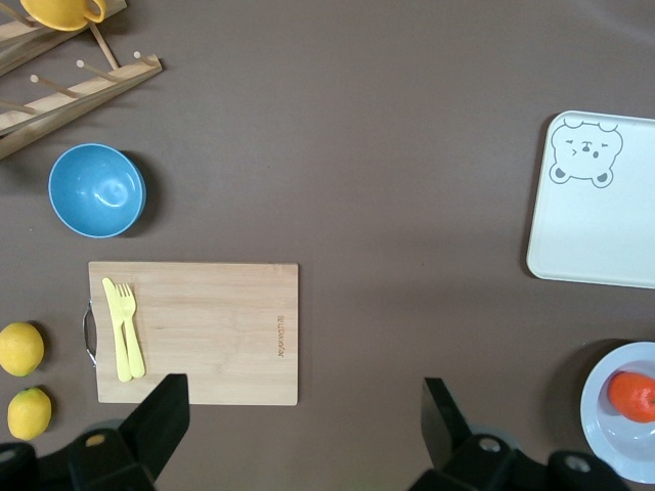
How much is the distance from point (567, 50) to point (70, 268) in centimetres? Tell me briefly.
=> Straight line: 85.0 centimetres.
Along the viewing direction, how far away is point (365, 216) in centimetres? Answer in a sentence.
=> Point (365, 216) sits about 63.0 centimetres away.
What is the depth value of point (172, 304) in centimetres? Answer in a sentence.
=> I'd estimate 63.0 centimetres.
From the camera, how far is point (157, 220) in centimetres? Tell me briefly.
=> Maybe 62.4 centimetres.
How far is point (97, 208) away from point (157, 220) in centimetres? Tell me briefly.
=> Best guess: 8.6 centimetres.
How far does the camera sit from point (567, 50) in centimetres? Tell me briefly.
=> About 60.1 centimetres.
